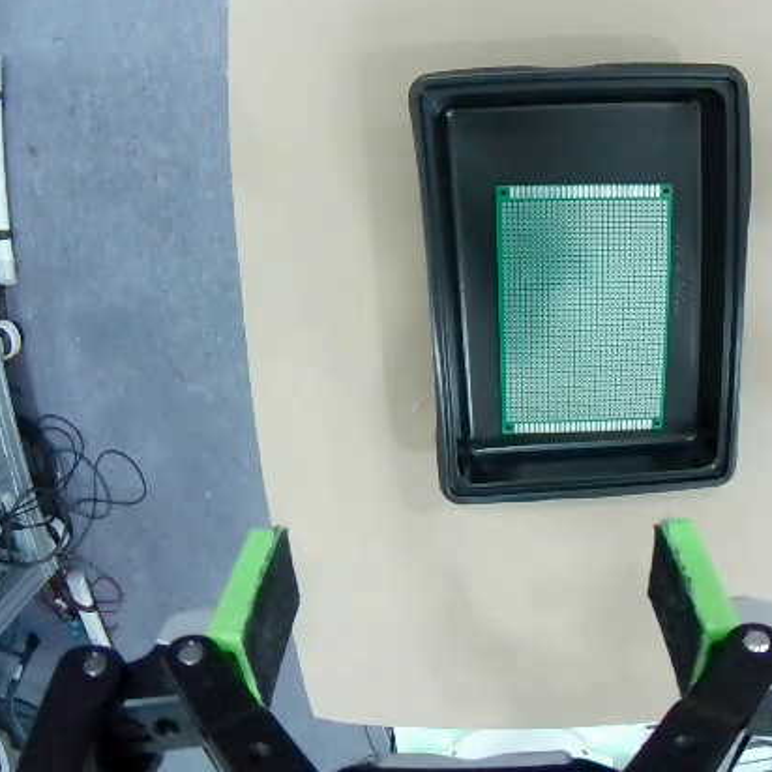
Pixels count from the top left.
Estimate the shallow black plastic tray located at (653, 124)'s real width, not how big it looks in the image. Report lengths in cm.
Around 13.4 centimetres.
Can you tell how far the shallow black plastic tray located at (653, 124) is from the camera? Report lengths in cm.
Around 28.4 centimetres.
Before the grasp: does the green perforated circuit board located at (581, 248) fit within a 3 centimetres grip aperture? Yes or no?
No.
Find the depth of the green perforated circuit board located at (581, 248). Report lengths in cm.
Around 30.1 centimetres.
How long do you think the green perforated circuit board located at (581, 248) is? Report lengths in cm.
Around 11.9 centimetres.
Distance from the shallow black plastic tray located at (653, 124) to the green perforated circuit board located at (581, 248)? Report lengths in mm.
Around 65 millimetres.
